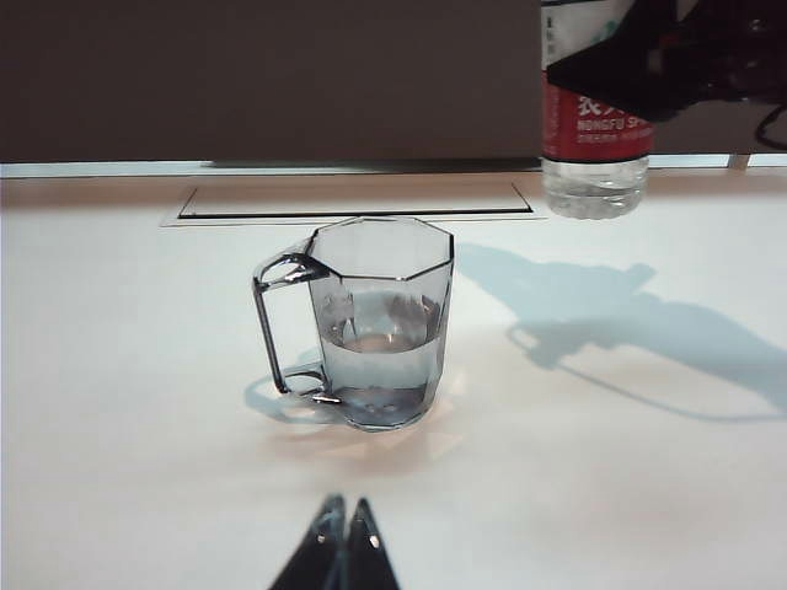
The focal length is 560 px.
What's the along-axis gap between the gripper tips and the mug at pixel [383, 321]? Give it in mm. 173 millimetres
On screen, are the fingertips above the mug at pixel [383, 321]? no
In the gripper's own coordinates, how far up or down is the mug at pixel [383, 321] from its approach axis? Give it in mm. down: 66 millimetres
